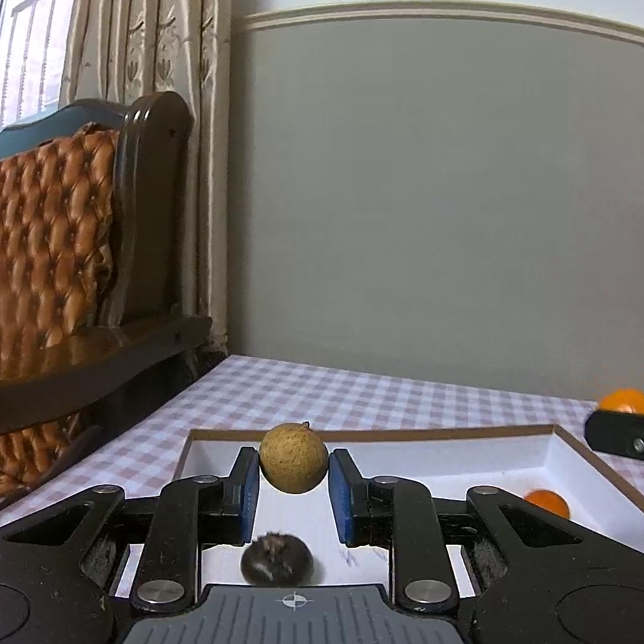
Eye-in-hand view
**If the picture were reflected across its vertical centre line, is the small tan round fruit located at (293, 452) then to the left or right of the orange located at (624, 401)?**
right

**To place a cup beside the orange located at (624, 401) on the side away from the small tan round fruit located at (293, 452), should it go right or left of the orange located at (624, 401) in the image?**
right

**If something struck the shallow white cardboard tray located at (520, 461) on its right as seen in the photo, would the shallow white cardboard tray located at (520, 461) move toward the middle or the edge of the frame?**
the middle

